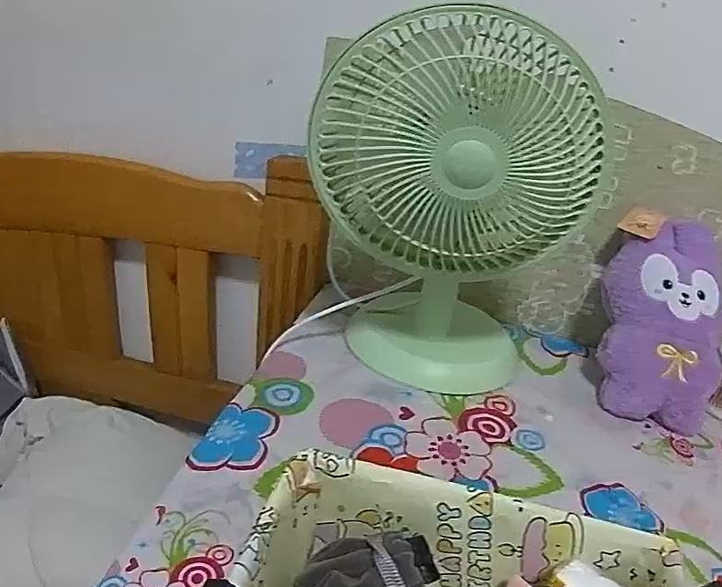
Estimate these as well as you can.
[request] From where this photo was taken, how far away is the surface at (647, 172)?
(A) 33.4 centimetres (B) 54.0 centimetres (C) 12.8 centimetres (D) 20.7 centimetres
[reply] B
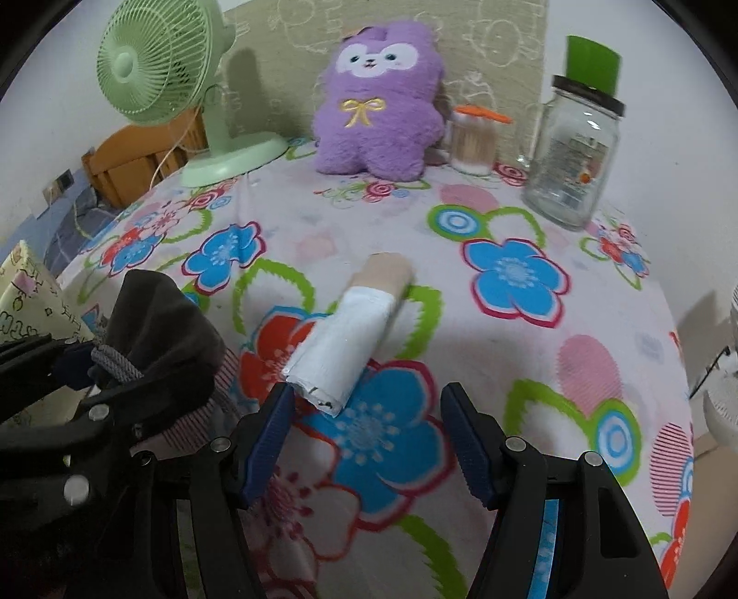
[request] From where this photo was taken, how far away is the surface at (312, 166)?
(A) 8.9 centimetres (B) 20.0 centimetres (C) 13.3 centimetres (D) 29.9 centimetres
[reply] D
